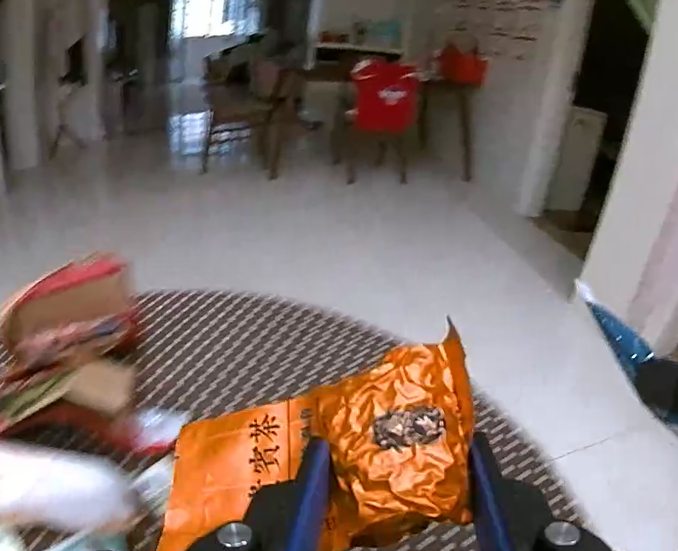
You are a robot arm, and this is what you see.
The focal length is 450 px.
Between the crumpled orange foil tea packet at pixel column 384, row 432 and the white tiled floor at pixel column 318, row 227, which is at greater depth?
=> The white tiled floor
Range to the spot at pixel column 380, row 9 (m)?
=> 3.86m
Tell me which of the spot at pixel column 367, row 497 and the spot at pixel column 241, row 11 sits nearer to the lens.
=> The spot at pixel column 367, row 497
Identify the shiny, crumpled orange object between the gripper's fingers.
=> It is a foil tea packet with Chinese characters printed on it.
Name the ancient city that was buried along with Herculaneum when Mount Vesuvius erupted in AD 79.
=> The city was Pompeii.
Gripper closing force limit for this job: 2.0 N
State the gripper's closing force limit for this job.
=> The gripper's closing force limit is 2.0 N.
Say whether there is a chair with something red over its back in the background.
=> Yes, a chair in the background has something red over its back.
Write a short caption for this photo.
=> Gripper at a foil packet indoors
